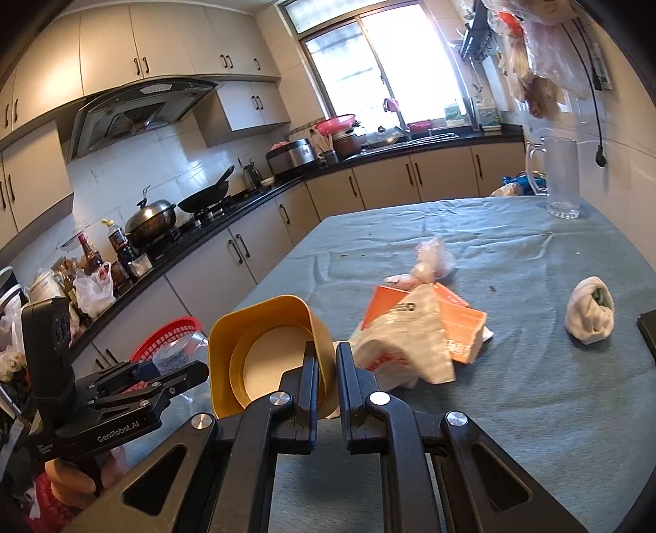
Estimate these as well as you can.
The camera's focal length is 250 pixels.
depth of point 197,205
Measure in inches. A rough figure will do. Spell it out.
Forty-seven inches

What depth would a depth sensor at the camera report for point 511,270? Measure in inches. A rough figure will do. Spell it out.
Ten inches

Compute the depth of point 434,309 in camera coordinates. Measure in inches. A rough figure will do. Spell it out.
Six inches

